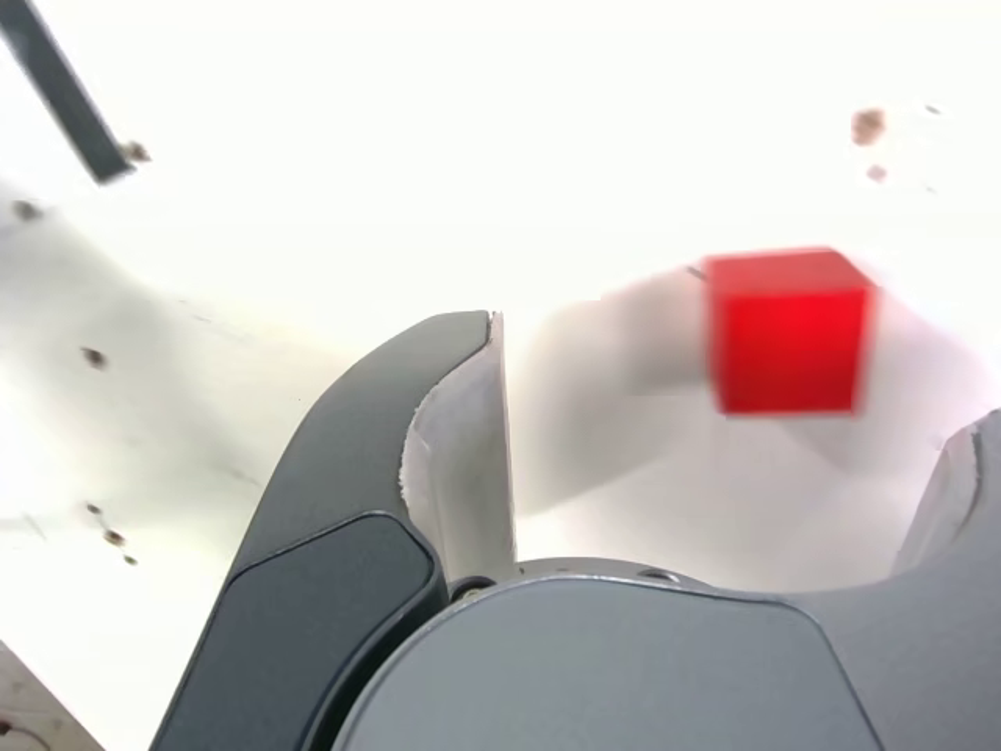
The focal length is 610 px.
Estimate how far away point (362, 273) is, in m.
0.234
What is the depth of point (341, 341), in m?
0.250
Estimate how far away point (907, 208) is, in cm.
18.7
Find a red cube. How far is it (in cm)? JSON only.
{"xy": [787, 312], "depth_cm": 17.1}
